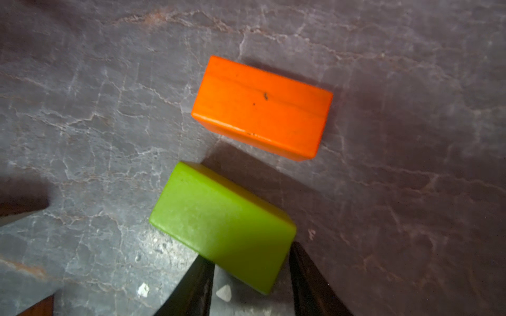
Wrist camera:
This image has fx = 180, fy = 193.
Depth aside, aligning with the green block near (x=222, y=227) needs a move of 1.3 centimeters left and 2.7 centimeters up.
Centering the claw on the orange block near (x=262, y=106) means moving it 0.5 centimeters right and 7.0 centimeters up.
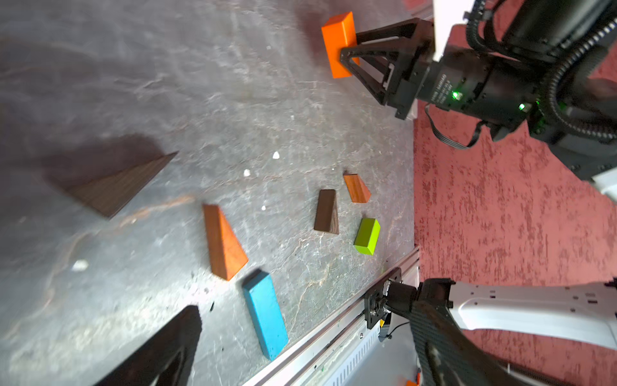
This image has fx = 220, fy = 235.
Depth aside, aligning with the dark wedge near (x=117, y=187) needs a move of 11.8 centimeters left and 2.9 centimeters up.
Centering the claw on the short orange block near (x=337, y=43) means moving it 3.8 centimeters right and 11.9 centimeters up.
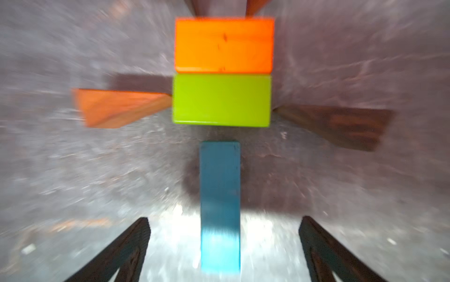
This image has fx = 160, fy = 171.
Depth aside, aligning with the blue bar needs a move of 0.2 centimeters left and 0.2 centimeters up.
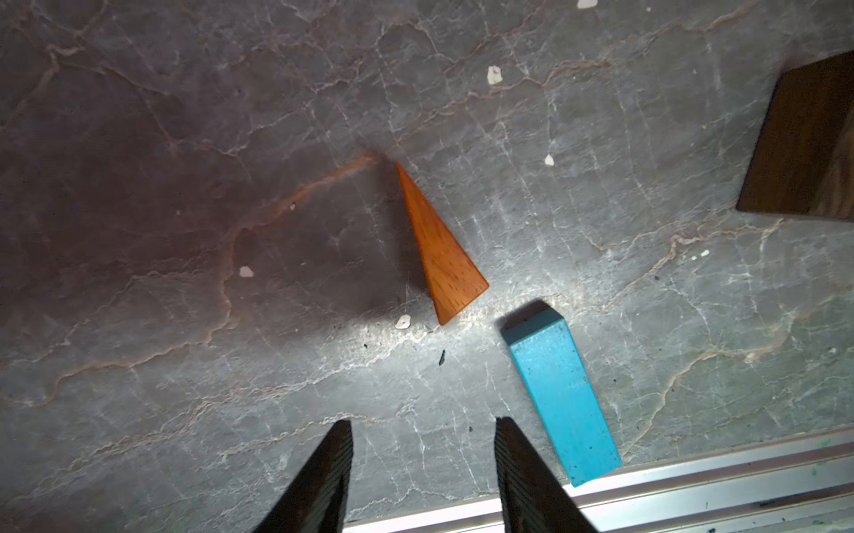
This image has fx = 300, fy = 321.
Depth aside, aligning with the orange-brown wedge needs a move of 0.6 centimeters right and 4.0 centimeters up.
